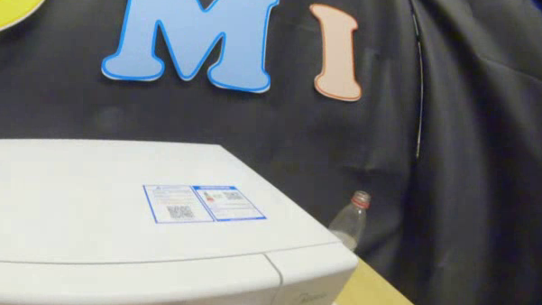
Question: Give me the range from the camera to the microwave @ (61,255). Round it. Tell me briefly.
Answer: Around 11cm.

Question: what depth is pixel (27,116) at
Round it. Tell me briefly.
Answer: Maybe 37cm.

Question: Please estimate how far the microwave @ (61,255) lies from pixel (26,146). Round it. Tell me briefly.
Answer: Looks like 23cm.

